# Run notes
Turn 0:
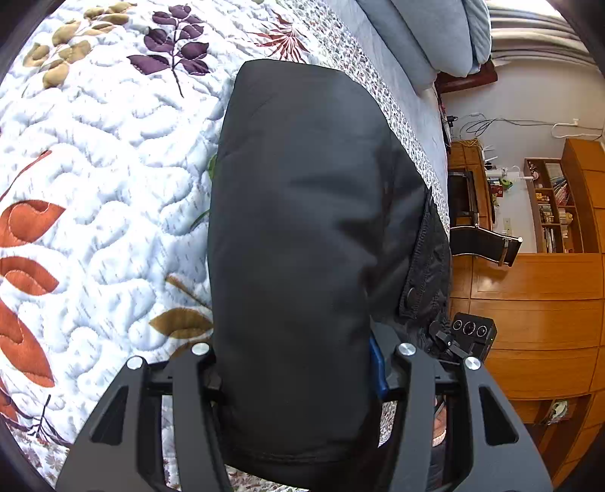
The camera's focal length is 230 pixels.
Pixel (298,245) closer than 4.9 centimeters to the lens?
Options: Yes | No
No
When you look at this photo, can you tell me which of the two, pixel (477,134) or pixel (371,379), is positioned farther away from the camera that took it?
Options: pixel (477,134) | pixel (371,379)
pixel (477,134)
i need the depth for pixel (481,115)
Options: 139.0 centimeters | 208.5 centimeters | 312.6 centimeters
139.0 centimeters
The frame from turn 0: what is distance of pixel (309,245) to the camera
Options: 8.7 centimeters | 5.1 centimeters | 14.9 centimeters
8.7 centimeters
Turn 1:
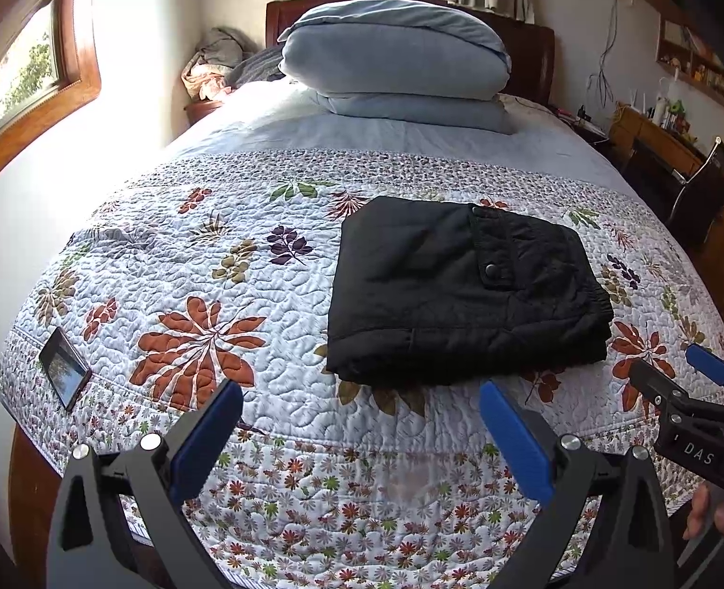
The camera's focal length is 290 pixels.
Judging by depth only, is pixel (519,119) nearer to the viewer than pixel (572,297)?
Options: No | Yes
No
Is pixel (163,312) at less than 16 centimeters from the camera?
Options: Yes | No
No
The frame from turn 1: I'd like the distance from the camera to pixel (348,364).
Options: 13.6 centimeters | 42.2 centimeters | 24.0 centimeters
24.0 centimeters
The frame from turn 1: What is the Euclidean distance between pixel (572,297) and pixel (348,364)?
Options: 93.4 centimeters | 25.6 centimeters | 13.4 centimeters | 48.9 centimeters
25.6 centimeters
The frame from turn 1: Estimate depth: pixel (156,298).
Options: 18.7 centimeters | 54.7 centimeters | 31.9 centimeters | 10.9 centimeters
31.9 centimeters
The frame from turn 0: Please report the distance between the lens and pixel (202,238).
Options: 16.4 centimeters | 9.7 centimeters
9.7 centimeters
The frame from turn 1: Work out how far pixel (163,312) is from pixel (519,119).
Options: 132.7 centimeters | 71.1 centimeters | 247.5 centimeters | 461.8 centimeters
132.7 centimeters
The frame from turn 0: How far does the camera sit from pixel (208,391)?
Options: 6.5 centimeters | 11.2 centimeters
6.5 centimeters
